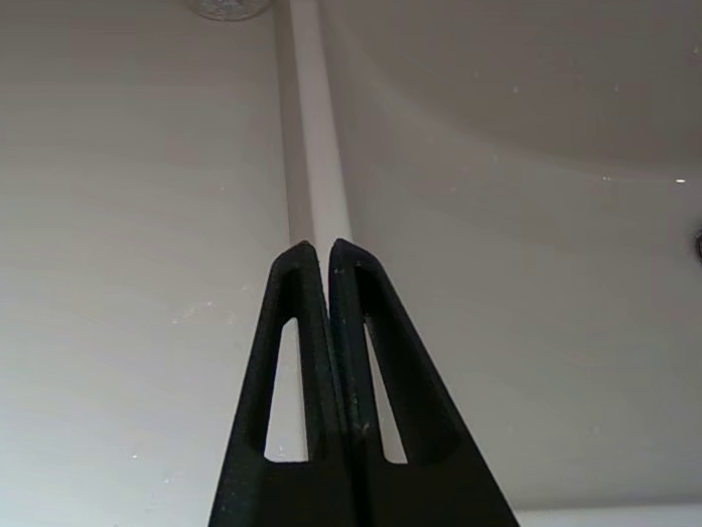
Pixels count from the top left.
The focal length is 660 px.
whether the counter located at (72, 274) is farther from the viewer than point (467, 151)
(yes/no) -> No
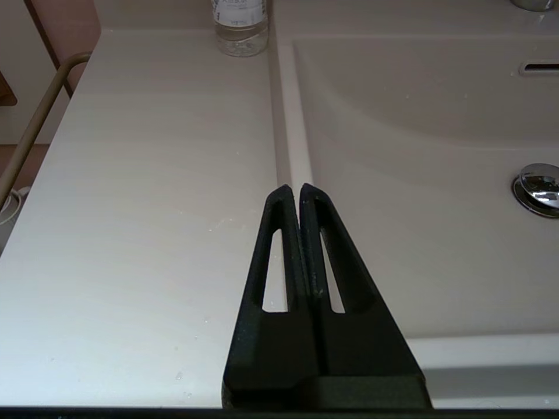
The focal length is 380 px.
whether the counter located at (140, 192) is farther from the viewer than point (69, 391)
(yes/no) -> Yes
